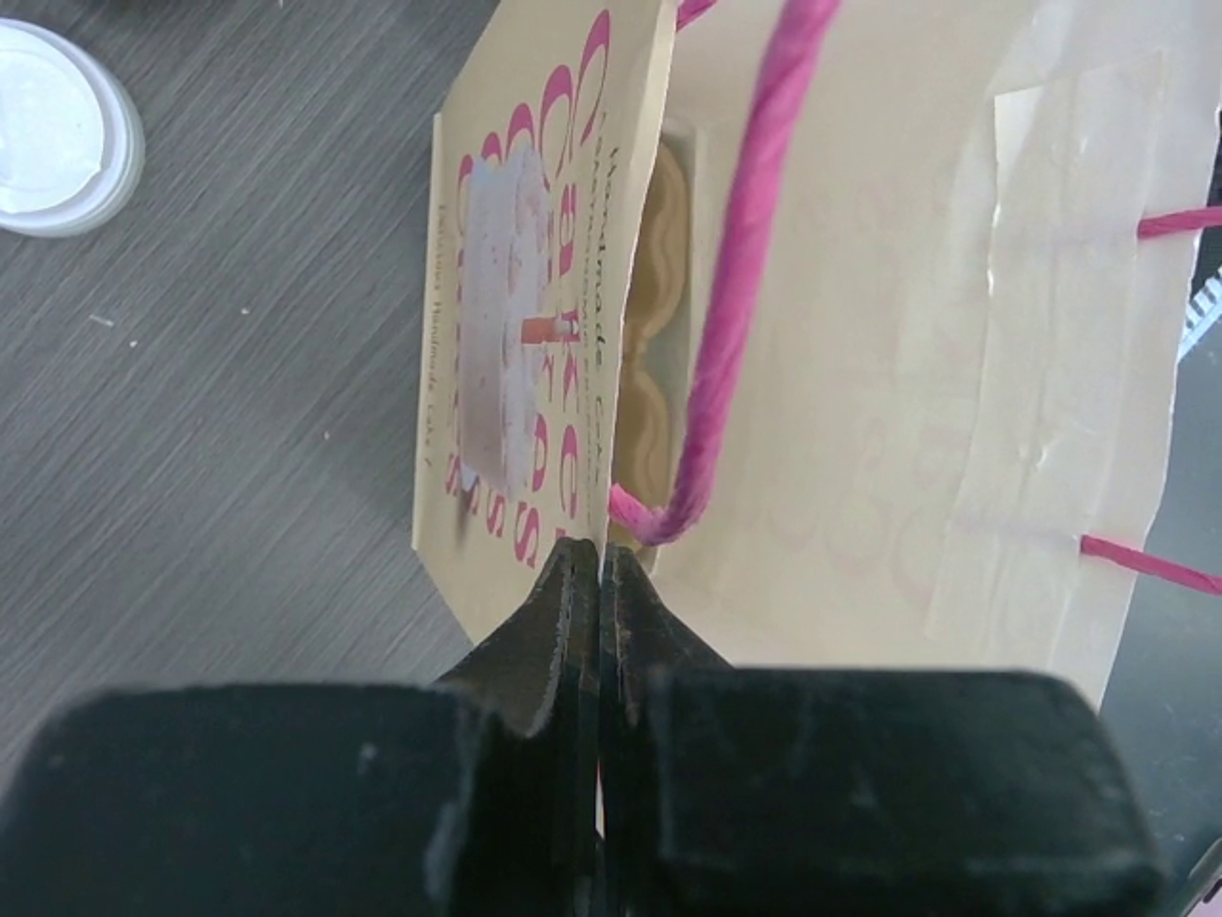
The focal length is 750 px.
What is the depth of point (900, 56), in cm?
22.1
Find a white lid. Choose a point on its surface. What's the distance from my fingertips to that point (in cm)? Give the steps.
Where the fingertips would meet: at (595, 554), depth ≈ 14.9 cm
White lid: at (52, 134), depth ≈ 32.8 cm
Ahead = object depth - fingertip depth = 32.8 - 14.9 = 17.9 cm
Right of the fingertips ≈ -24.4 cm
Down from the fingertips ≈ -16.3 cm
Straight-line distance = √(ahead² + right² + down²) = √(17.9² + (-24.4)² + (-16.3)²) = 34.4 cm
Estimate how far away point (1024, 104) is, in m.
0.214
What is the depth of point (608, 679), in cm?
8.5
